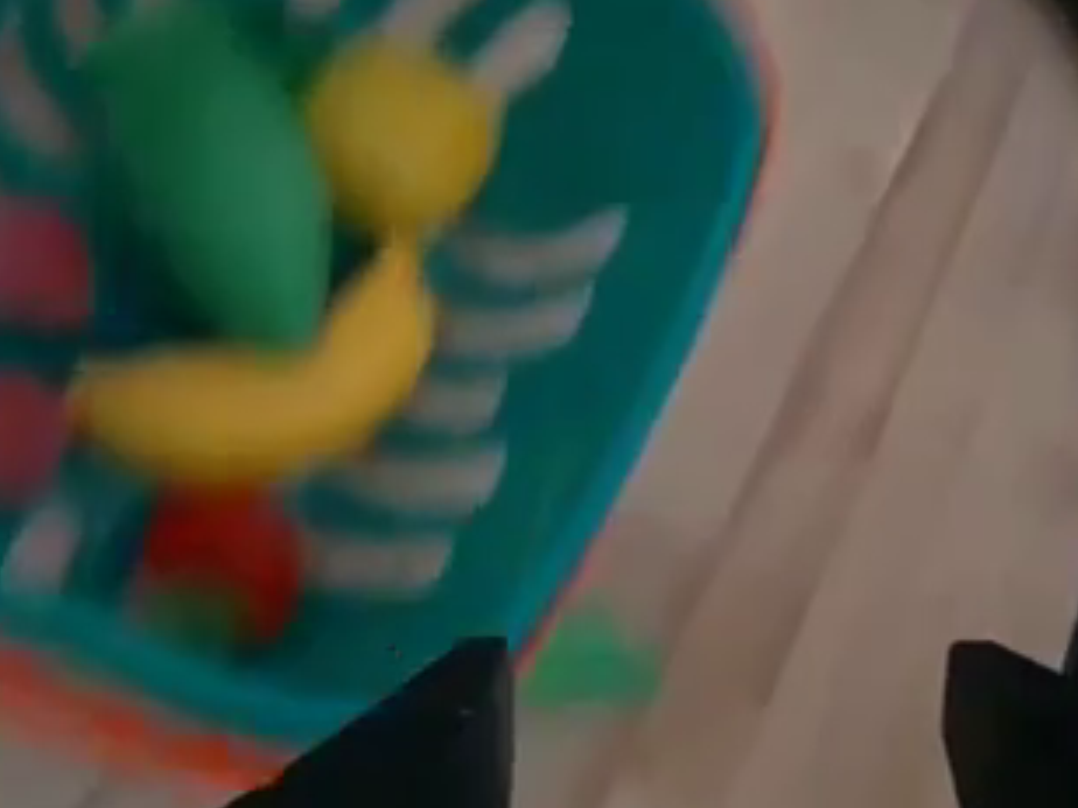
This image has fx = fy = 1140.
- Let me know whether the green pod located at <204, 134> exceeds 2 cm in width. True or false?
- true
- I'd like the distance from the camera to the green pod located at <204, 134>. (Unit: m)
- 0.253 m
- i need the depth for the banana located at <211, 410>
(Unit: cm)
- 25.7 cm
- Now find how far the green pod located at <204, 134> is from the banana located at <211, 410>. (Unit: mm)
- 62 mm
